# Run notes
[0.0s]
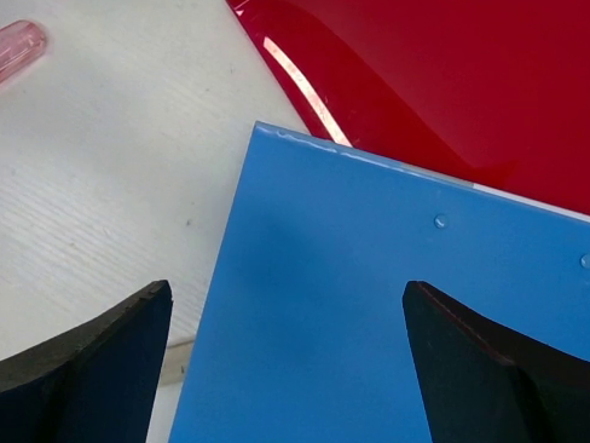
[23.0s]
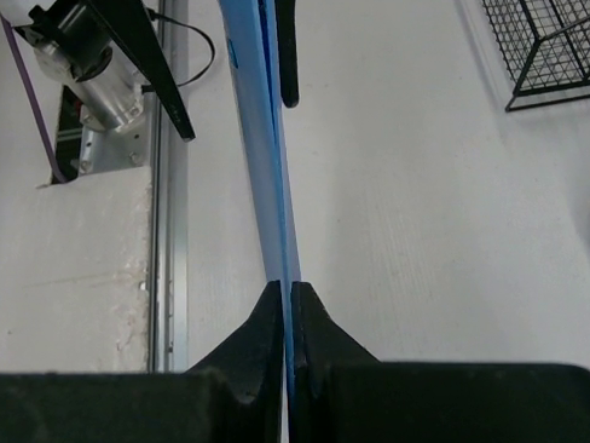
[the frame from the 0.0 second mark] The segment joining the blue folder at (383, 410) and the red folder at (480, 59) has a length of 211 millimeters.
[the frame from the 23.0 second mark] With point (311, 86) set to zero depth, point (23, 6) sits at -155 millimeters.
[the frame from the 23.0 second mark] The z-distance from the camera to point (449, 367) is 35 millimeters.
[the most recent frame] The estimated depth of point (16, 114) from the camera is 604 millimeters.
